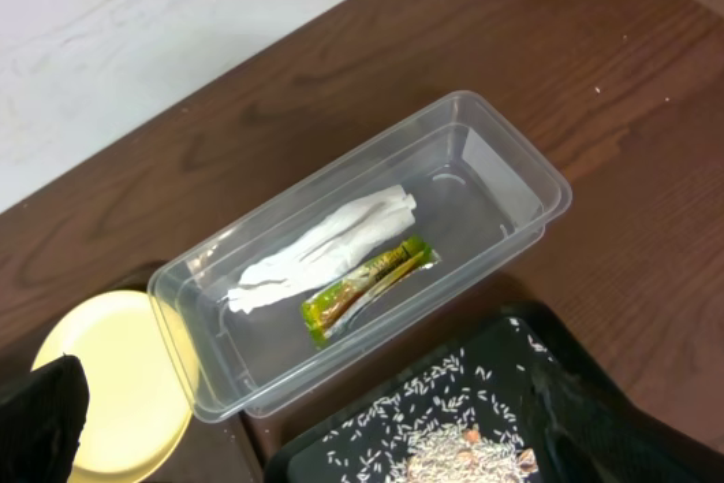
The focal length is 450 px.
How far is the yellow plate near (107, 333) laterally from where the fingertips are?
207 millimetres left
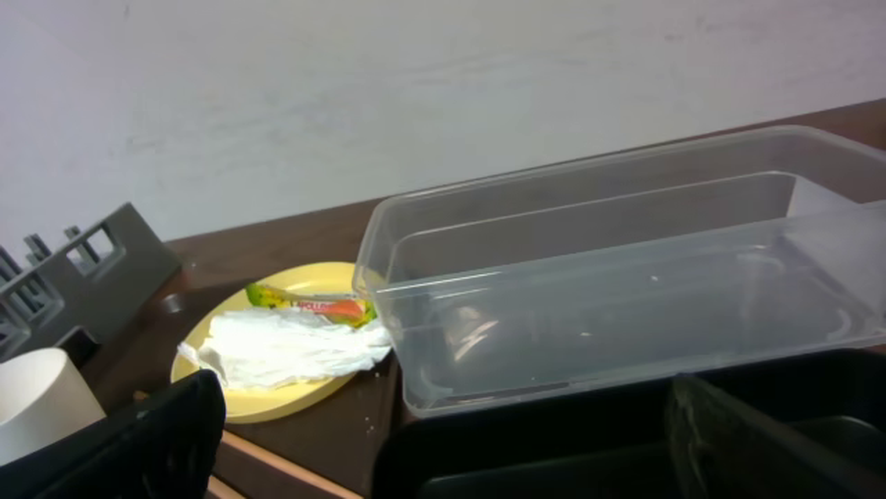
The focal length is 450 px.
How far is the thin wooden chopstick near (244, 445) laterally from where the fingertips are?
133 millimetres left
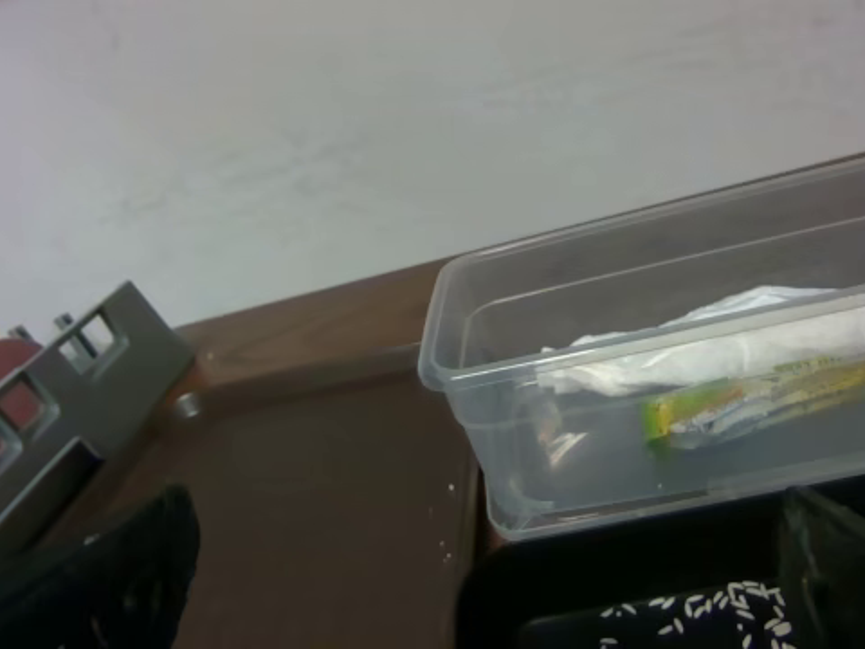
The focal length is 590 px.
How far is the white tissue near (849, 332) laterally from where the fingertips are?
204 millimetres right
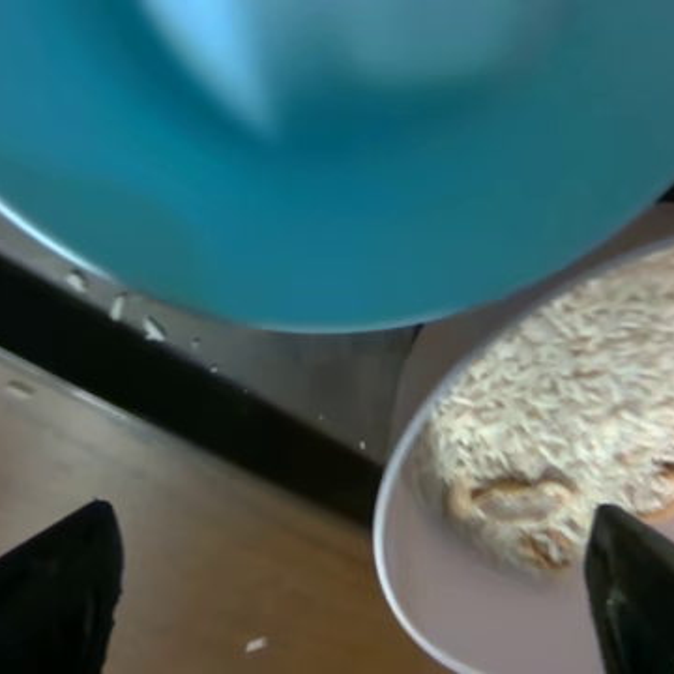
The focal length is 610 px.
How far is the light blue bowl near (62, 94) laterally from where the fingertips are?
47 millimetres left
